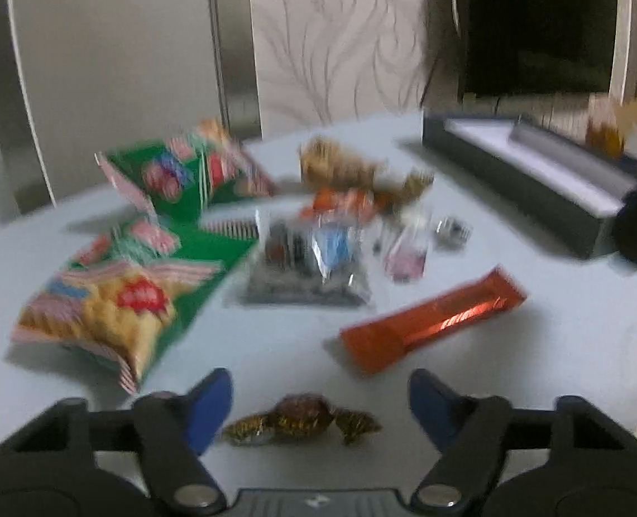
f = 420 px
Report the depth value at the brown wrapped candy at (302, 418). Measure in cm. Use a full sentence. The distance between the lens and the brown wrapped candy at (302, 418) is 17.4 centimeters.
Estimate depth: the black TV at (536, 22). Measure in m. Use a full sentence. In camera coordinates, the black TV at (536, 22) has a depth of 0.817 meters.
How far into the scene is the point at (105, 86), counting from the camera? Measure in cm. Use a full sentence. Looking through the camera, the point at (105, 86) is about 47.5 centimeters away.
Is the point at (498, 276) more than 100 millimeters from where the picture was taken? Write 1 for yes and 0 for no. 1
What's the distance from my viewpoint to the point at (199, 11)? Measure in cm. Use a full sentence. Seen from the camera, the point at (199, 11) lies at a depth of 49.4 centimeters.
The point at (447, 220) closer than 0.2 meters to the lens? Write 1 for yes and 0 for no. 0
